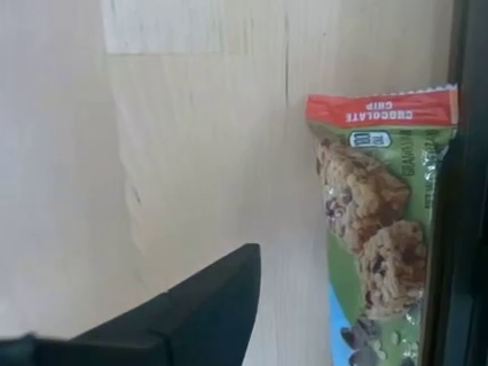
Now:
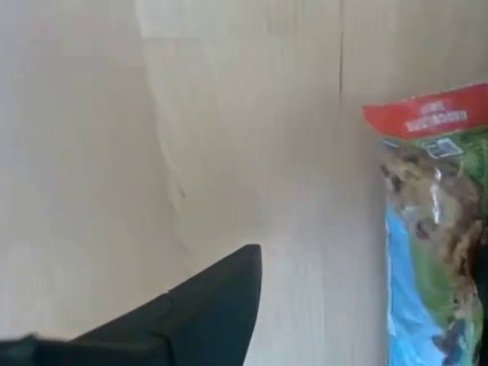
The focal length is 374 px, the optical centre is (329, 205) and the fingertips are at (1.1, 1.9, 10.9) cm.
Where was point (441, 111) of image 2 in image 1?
[386, 109]
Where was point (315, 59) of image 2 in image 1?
[262, 68]
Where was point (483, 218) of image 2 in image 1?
[414, 221]
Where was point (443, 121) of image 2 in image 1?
[385, 117]
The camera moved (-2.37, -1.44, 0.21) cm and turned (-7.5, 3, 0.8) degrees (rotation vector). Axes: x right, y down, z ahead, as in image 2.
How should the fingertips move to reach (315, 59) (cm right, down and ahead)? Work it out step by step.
In image 1: (262, 68)
Lens distortion: small
With the camera's turn undone = (262, 68) rotated by (7.5, -3, -0.8) degrees = (234, 9)
Disparity in x = 234 - 315 = -81 px
Pixels from centre = 234 - 329 = -95 px
Depth = (focal length · move right - pixels from centre · move ahead) / disparity = (374 · (-2.37) - (-95) · 0.21) / (-81) = (-886.38 - (-19.95)) / (-81) = -866.43 / (-81) = 10.7 cm
Right of the camera = (x - centre x) · depth / focal length = (315 - 329) · 10.7 / 374 = -0.4 cm
Down from the camera = (y - centre y) · depth / focal length = (59 - 205) · 10.7 / 374 = -4.2 cm
From the fingertips = (right, down, depth) - fingertips = (-0.4, -4.2, 10.7) - (1.1, 1.9, 10.9) = (-1.5, -6.1, -0.2) cm
If I closed now, would that point be between the fingertips? no
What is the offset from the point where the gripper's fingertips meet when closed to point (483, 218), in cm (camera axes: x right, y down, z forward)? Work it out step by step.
In image 1: (414, 221)
Lens distortion: small
With the camera's turn undone = (414, 221) rotated by (7.5, -3, -0.8) degrees = (394, 171)
Disparity in x = 394 - 483 = -89 px
Pixels from centre = 394 - 329 = 65 px
Depth = (focal length · move right - pixels from centre · move ahead) / disparity = (374 · (-2.37) - 65 · 0.21) / (-89) = (-886.38 - 13.65) / (-89) = -900.03 / (-89) = 10.1 cm
Right of the camera = (x - centre x) · depth / focal length = (483 - 329) · 10.1 / 374 = 4.2 cm
Down from the camera = (y - centre y) · depth / focal length = (218 - 205) · 10.1 / 374 = 0.4 cm
From the fingertips = (right, down, depth) - fingertips = (4.2, 0.4, 10.1) - (1.1, 1.9, 10.9) = (3.1, -1.5, -0.8) cm
If I closed now, would that point be between the fingertips? maybe
